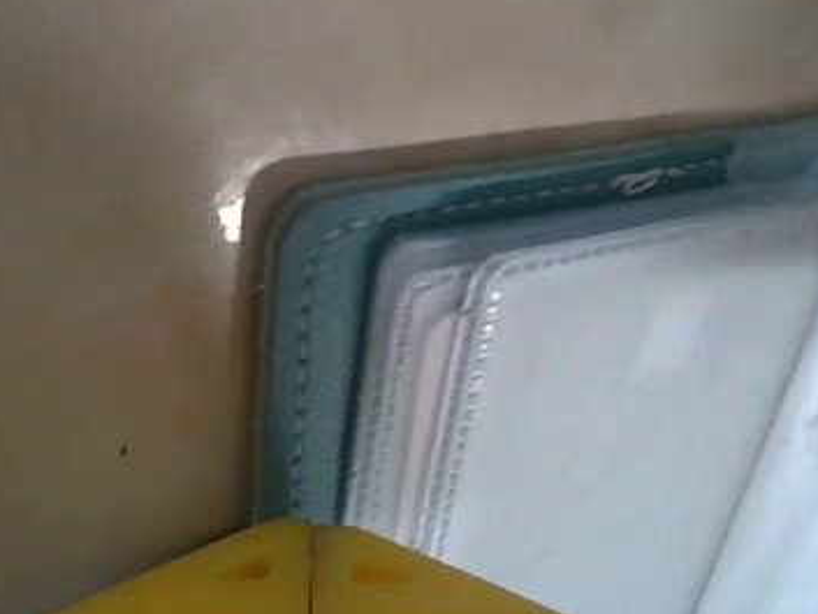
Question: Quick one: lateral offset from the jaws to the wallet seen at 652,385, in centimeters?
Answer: It's 4.0 centimeters right.

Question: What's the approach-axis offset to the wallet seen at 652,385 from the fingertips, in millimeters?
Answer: 19 millimeters forward.

